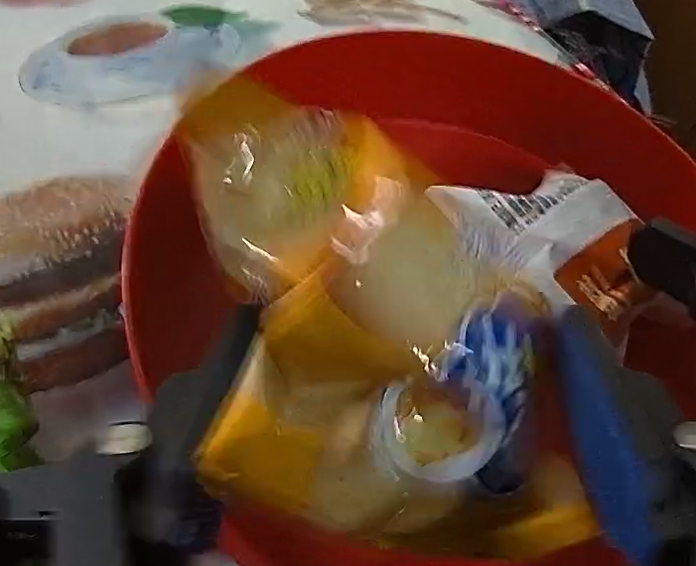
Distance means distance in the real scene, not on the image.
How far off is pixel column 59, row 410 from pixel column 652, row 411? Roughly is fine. Approx. 6 in
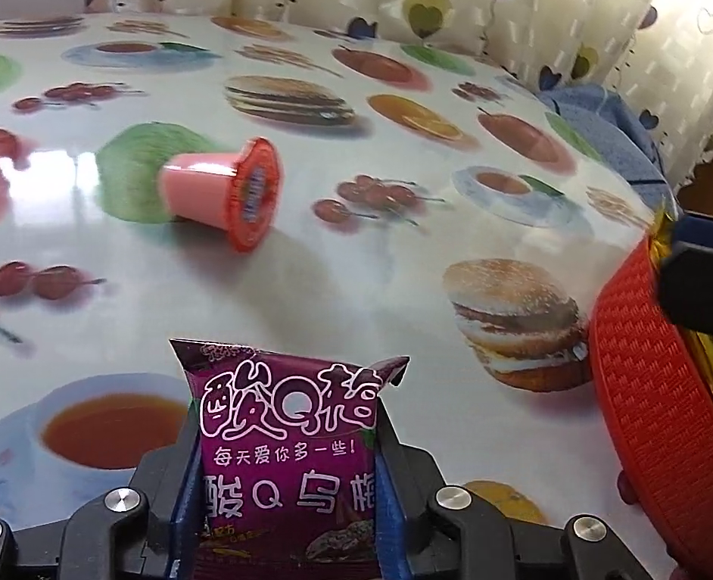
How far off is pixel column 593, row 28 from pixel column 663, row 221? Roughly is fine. Approx. 26 in
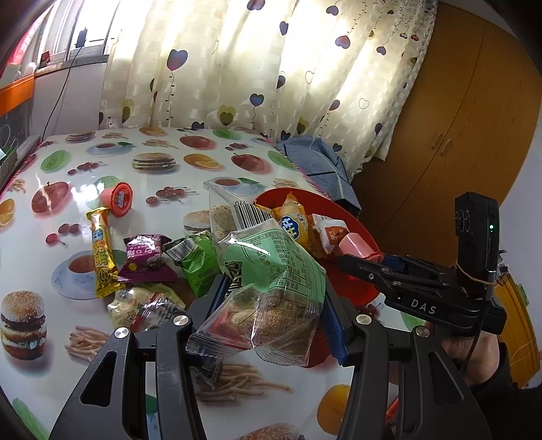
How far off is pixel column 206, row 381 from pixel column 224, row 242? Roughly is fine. Approx. 5 in
